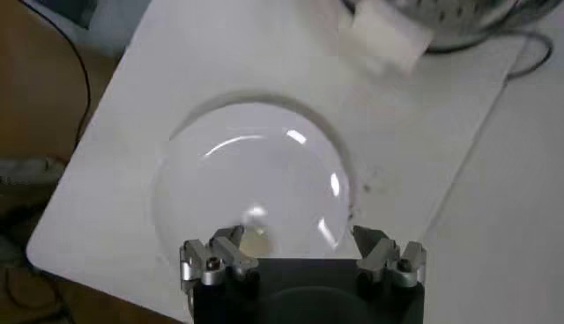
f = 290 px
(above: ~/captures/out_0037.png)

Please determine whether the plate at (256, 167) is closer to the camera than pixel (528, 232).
Yes.
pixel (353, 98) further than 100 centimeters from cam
No.
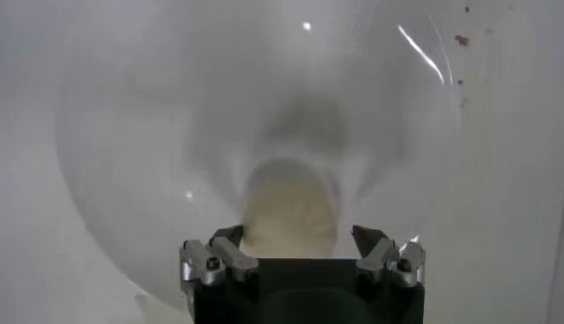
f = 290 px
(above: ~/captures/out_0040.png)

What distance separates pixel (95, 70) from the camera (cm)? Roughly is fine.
22 centimeters.
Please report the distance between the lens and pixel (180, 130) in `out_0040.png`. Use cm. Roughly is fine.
23 centimeters.
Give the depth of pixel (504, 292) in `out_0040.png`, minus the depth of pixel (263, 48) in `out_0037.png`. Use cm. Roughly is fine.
-15 centimeters.
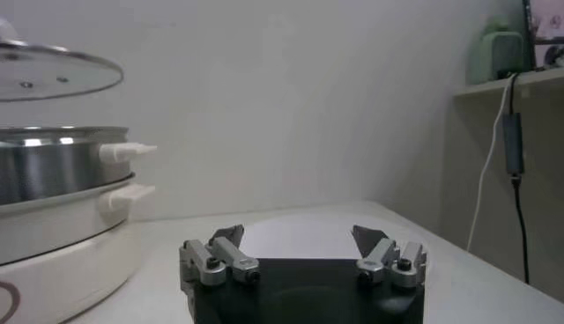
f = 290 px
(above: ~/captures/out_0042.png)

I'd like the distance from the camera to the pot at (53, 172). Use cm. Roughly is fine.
30 centimeters.
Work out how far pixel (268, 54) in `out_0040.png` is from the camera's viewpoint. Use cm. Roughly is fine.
23 centimeters.
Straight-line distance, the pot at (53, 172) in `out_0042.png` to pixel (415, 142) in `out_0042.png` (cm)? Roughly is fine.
79 centimeters.
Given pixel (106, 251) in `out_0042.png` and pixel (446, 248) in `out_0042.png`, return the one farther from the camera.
Pixel (446, 248) in `out_0042.png`.
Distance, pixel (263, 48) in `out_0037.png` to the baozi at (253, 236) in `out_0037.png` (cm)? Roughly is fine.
30 centimeters.
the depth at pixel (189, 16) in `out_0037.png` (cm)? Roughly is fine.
43 centimeters.
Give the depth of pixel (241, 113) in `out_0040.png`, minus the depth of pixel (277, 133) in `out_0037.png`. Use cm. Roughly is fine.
-22 centimeters.
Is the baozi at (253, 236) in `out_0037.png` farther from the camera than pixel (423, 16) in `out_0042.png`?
No.
